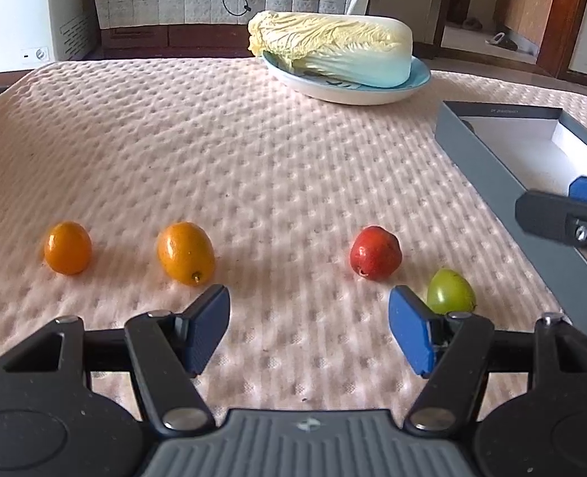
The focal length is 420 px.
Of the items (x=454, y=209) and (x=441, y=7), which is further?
(x=441, y=7)

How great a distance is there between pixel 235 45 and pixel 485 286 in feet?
5.552

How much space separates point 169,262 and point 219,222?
6.6cm

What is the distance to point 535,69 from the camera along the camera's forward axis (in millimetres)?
2306

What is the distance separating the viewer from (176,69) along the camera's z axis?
492 millimetres

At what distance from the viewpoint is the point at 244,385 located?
19.8cm

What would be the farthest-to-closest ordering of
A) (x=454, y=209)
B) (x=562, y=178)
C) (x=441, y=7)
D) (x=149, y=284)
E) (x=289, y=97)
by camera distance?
1. (x=441, y=7)
2. (x=289, y=97)
3. (x=562, y=178)
4. (x=454, y=209)
5. (x=149, y=284)

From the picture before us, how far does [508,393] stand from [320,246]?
0.150 metres

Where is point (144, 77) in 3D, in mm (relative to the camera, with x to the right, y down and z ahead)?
(-186, -193, 465)

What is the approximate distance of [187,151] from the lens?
1.150 ft

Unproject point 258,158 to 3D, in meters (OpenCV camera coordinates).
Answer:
(-0.030, -0.067, 0.349)

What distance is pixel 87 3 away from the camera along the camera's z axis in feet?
5.210

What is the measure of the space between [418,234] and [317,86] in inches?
7.97

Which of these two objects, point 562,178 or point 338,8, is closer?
point 562,178

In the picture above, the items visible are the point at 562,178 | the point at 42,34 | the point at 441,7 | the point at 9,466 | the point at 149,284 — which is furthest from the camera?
the point at 441,7

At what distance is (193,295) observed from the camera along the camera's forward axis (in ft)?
0.779

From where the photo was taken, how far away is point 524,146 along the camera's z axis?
40.1 cm

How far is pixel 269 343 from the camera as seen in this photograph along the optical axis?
8.61 inches

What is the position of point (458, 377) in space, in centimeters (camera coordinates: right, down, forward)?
(3.1, 2.7, 7.2)

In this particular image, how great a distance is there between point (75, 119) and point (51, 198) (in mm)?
135

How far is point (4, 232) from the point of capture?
0.253 metres

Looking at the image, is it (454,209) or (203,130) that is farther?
(203,130)

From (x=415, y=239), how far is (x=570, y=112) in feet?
1.457
